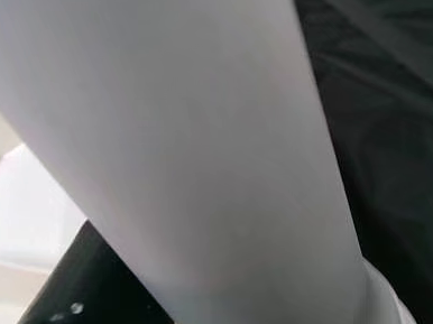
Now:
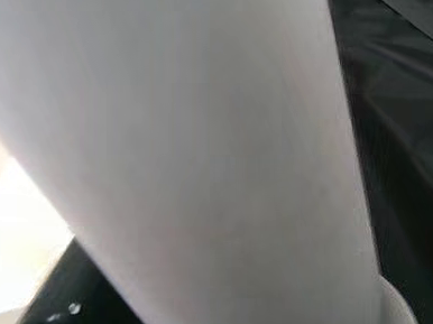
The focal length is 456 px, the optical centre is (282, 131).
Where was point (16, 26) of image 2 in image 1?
out of view
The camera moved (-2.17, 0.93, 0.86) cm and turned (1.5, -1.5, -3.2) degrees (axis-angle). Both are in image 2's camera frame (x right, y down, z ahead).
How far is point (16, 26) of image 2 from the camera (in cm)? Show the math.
Same point in image 1: out of view, so can't triangulate
Depth by eye ≈ 5.2 cm
